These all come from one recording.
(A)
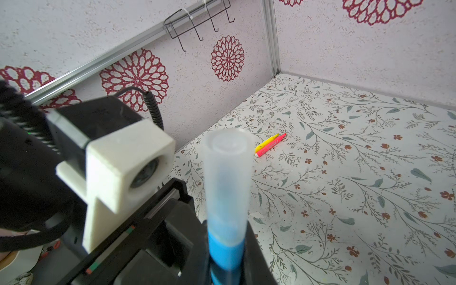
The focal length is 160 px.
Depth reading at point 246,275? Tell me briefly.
Estimated at 2.4 inches.
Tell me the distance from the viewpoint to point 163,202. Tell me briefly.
It's about 5.3 inches away.
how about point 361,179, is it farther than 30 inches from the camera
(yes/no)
no
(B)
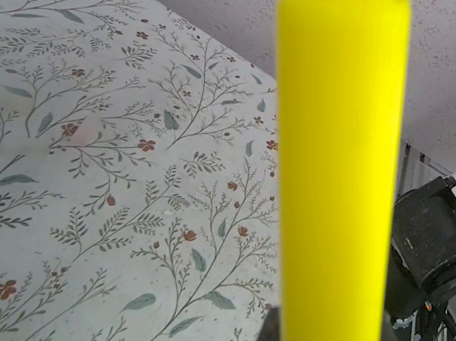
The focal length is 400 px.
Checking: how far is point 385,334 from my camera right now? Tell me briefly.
That's 3.2 inches.
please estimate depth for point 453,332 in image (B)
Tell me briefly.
About 17.6 inches.
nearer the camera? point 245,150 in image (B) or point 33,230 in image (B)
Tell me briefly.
Point 33,230 in image (B), I think.
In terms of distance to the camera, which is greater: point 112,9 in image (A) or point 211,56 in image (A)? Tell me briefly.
Looks like point 211,56 in image (A).
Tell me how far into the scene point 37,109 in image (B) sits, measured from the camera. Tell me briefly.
It's about 18.9 inches away.
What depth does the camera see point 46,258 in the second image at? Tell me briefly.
Looks like 15.3 inches.
